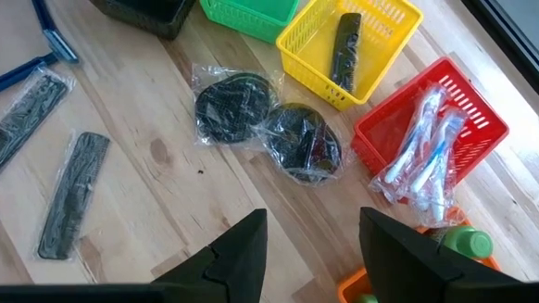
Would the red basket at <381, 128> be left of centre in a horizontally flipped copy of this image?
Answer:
yes
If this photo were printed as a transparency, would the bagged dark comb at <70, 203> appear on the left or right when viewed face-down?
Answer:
right
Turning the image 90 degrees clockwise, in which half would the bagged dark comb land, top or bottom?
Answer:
top
